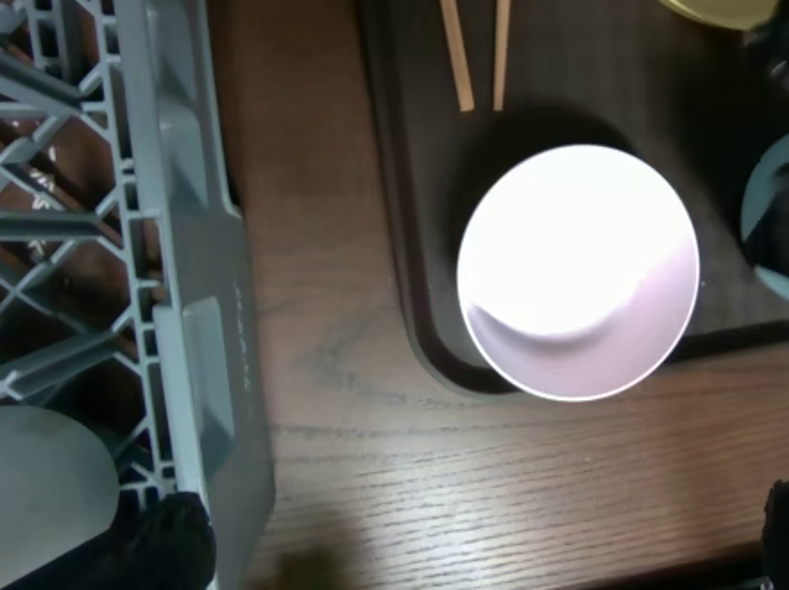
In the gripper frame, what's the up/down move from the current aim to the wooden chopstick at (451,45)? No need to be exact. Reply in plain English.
Go 65mm up.
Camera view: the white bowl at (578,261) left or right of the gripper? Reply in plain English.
right
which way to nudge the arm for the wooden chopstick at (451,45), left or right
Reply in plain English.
Confirmed: left.
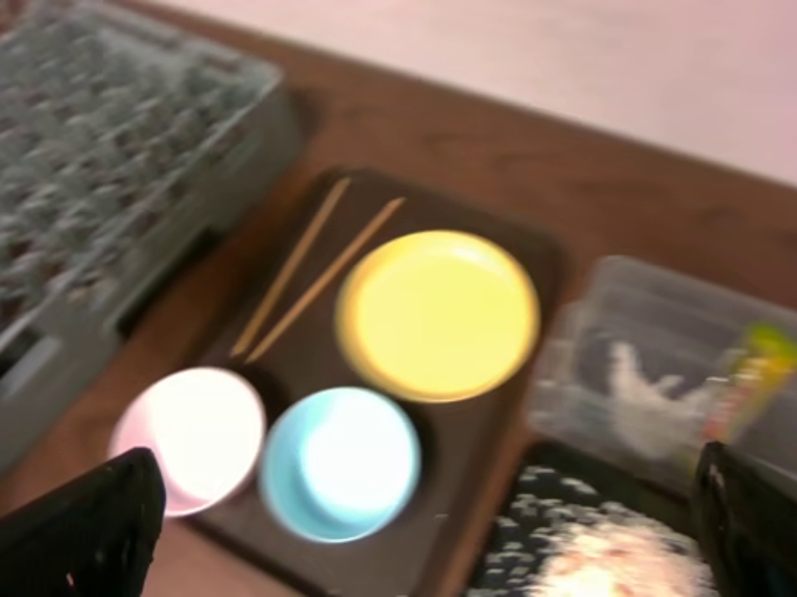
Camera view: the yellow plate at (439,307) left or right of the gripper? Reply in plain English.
right
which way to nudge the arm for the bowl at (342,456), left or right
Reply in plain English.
Confirmed: left.
